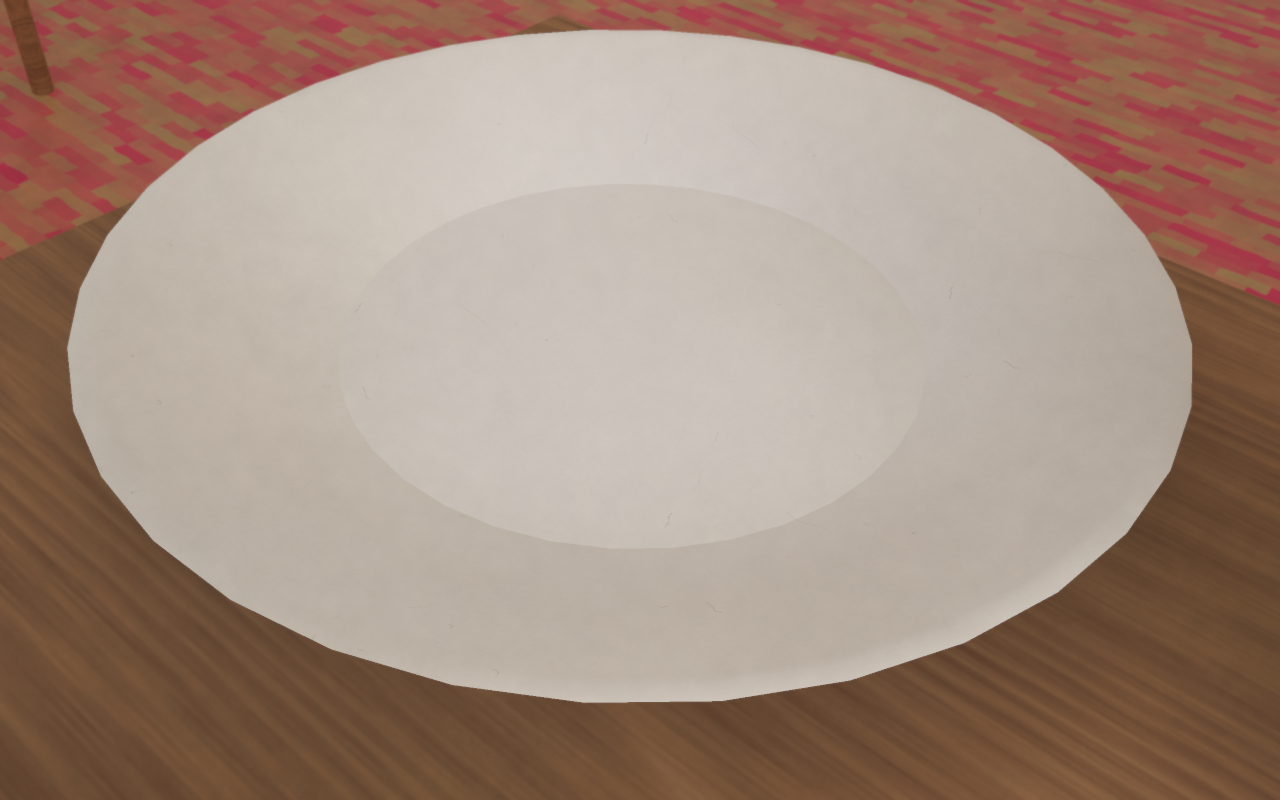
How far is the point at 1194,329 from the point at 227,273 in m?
0.182

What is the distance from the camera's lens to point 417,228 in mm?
259

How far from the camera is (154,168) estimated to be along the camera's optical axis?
1.557 meters

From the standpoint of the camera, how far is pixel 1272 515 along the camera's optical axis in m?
0.208

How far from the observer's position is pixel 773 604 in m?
0.175

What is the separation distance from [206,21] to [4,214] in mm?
532

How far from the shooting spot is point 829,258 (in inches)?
10.04

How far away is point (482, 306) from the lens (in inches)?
9.48

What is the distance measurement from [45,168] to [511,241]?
1.489 meters

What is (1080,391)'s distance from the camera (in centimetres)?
20.8

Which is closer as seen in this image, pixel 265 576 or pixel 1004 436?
pixel 265 576

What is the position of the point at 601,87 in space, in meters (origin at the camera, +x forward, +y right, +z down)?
(0.286, -0.009, -0.070)

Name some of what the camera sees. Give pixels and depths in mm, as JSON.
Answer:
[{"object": "plate", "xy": [630, 366], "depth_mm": 228}]

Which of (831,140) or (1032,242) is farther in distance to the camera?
(831,140)

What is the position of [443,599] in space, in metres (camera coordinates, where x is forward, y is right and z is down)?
(0.173, -0.026, 0.027)

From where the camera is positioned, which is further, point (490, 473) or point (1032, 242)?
point (1032, 242)

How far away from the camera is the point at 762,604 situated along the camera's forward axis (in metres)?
0.175

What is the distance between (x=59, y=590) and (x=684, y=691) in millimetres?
99
